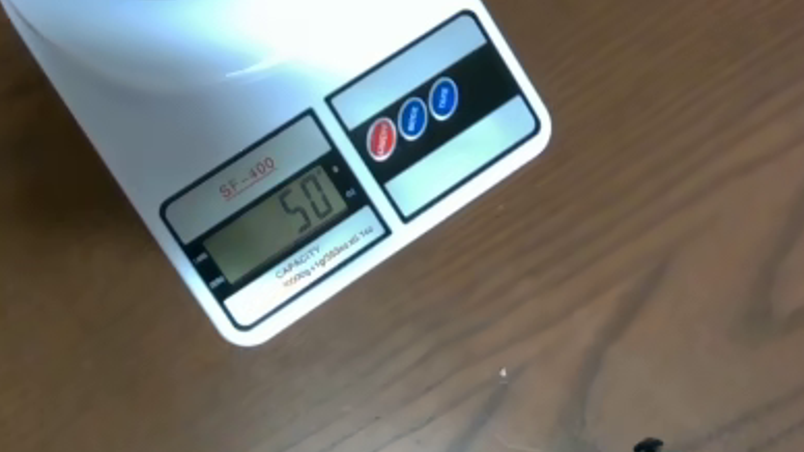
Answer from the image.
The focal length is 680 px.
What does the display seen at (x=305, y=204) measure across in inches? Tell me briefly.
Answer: The real-world width of the display seen at (x=305, y=204) is close to 0.7 inches.
